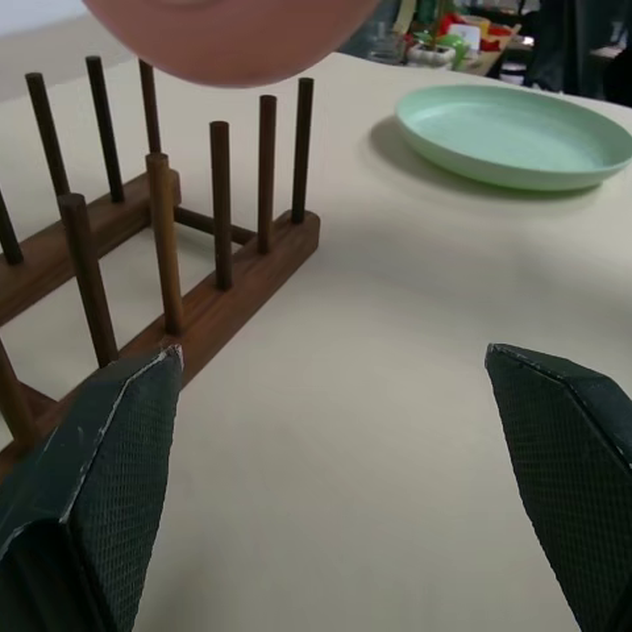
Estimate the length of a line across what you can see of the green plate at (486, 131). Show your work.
Real size ≈ 18.6 cm
Endpoints: (395, 108), (625, 166)
Size in the image = √((625 − 395)² + (166 − 108)²) = 237 px
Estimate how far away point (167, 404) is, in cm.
9.6
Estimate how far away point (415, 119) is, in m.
0.473
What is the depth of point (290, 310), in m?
0.266
